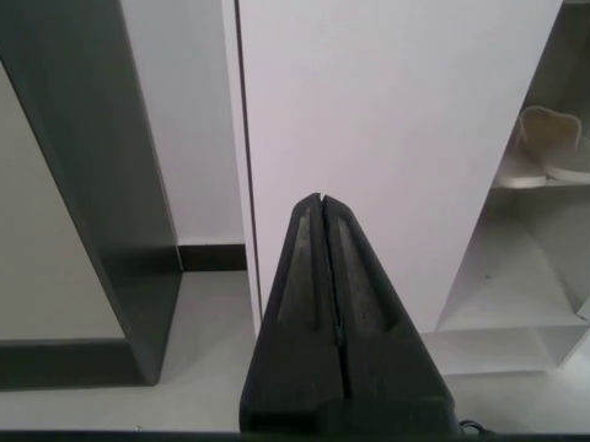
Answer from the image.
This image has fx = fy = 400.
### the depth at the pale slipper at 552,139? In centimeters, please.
~50.6 centimeters.

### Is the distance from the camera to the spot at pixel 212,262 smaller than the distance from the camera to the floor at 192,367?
No.

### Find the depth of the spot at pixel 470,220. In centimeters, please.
~40.4 centimeters.

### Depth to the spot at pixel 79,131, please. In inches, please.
~15.2 inches.

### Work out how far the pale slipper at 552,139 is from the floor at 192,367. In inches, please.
~23.8 inches.

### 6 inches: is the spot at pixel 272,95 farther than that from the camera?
Yes.

